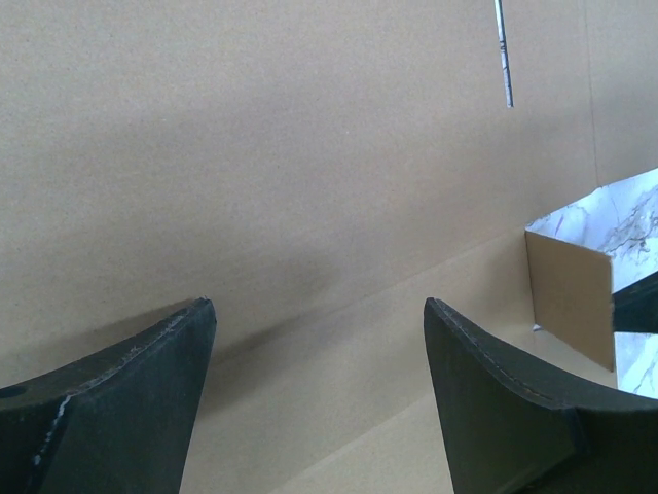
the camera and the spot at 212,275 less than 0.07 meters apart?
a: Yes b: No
b: No

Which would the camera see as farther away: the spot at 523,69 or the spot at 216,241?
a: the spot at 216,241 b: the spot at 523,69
b: the spot at 523,69

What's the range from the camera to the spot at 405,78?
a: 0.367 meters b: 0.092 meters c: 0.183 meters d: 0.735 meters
c: 0.183 meters

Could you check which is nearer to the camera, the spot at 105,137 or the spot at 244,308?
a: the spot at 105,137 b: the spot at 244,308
a: the spot at 105,137

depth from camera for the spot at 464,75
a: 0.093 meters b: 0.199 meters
b: 0.199 meters

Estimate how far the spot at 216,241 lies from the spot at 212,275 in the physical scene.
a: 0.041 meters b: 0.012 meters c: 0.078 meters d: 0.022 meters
b: 0.012 meters

